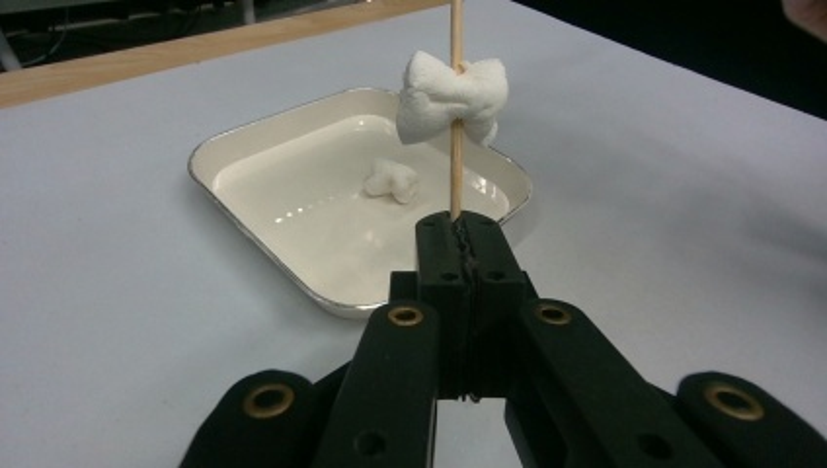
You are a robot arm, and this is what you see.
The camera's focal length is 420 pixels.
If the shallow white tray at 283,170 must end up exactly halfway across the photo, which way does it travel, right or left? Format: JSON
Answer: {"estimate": "right"}
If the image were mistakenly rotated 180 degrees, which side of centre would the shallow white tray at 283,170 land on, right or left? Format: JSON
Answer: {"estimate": "right"}
